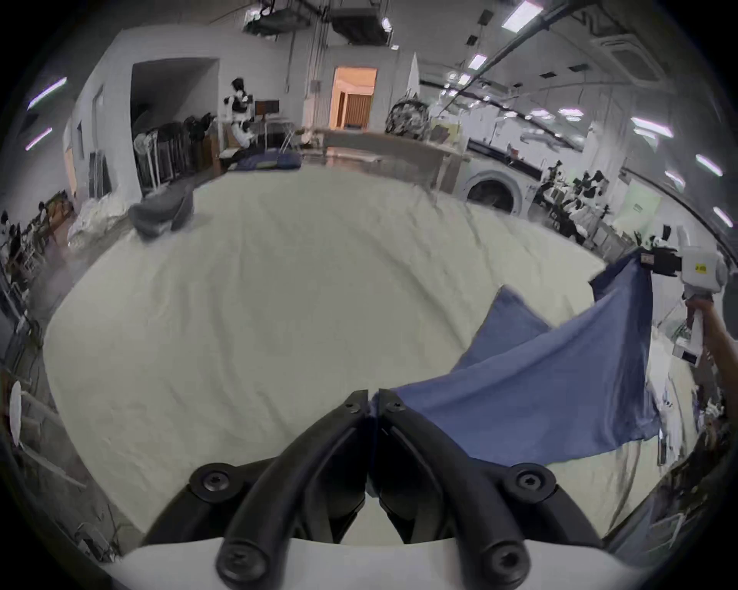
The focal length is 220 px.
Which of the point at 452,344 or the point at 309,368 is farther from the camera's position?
the point at 452,344

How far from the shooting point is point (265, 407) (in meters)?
0.19

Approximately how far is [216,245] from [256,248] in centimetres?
8.8

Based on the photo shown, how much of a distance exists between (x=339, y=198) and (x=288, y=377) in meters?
0.50

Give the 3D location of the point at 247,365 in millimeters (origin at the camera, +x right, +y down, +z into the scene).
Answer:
(-137, 79, 214)

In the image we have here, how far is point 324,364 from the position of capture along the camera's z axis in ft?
0.78

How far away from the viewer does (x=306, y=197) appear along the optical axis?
21.38 inches

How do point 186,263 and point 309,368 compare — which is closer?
point 309,368

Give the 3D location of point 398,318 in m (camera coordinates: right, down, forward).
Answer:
(0.040, 0.032, 0.302)

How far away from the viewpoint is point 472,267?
428mm

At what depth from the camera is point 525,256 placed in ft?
1.74

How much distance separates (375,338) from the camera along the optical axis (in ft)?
0.90

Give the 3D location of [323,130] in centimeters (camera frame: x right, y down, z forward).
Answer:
(-24.9, -90.3, 95.6)

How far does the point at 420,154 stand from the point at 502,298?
1114 mm

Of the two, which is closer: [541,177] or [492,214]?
[492,214]

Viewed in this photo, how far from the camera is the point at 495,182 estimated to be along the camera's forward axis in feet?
3.87

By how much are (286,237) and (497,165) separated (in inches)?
54.81

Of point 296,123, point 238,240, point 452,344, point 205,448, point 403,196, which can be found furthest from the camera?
point 296,123

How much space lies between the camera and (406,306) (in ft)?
1.05

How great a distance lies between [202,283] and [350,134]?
45.33 inches

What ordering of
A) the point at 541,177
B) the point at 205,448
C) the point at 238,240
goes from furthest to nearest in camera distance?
the point at 541,177 → the point at 238,240 → the point at 205,448

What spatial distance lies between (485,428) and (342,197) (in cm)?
60.8

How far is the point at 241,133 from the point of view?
7.812ft
